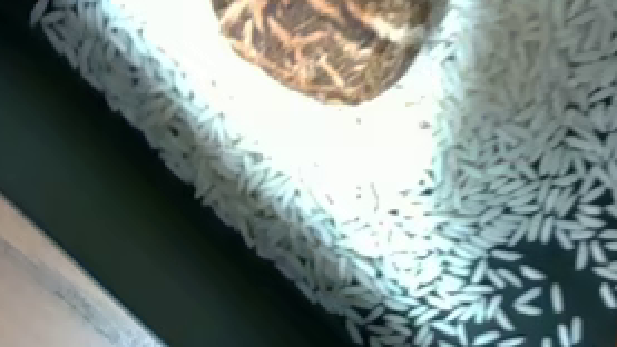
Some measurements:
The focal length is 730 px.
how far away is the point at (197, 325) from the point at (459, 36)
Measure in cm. Looks like 8.0 cm.
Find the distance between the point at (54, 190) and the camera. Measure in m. I'd say 0.149 m.
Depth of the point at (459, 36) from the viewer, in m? Roughly 0.152 m from the viewpoint.
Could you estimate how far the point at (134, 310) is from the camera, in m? It's 0.138 m away.
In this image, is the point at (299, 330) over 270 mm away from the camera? No.
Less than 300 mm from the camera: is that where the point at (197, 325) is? Yes.
